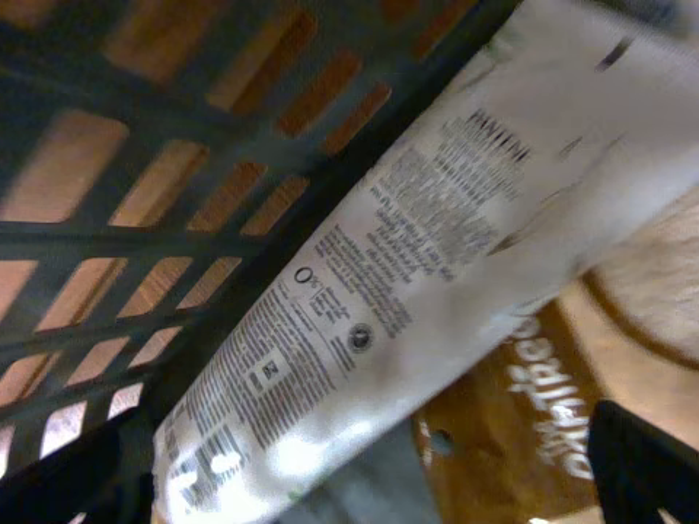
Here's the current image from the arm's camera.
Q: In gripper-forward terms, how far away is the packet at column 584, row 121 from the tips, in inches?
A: 1.4
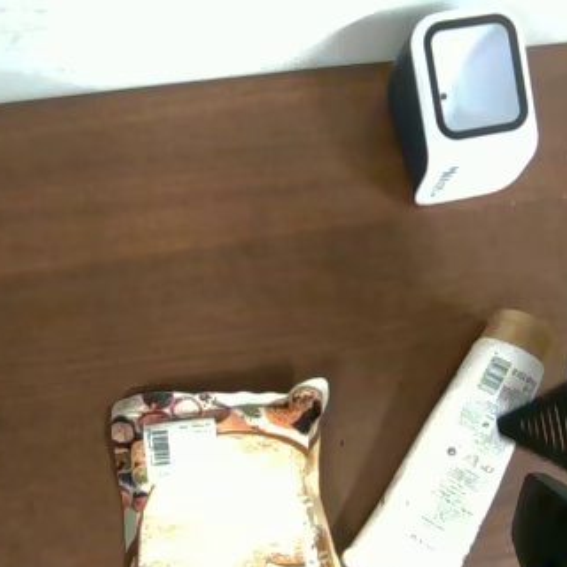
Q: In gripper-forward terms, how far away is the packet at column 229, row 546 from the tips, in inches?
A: 7.7
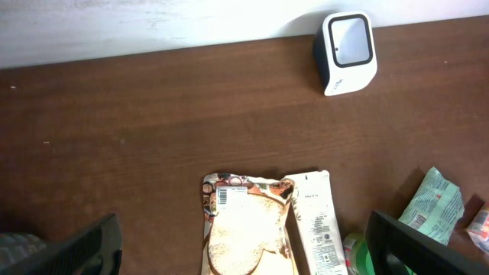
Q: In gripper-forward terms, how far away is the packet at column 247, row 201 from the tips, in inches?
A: 9.4
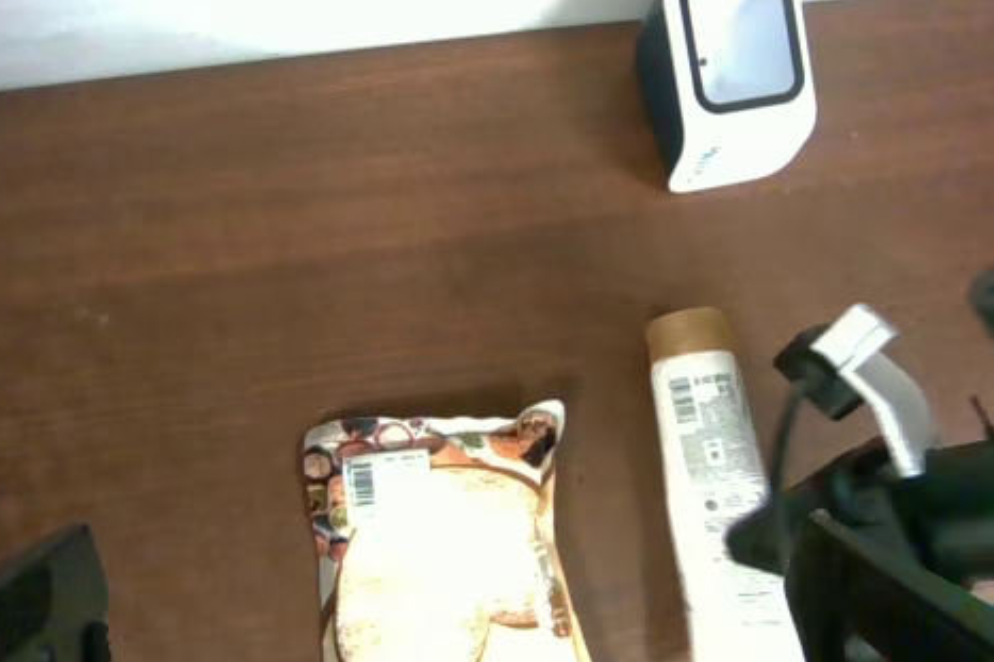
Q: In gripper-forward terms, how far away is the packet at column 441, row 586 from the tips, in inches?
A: 8.0
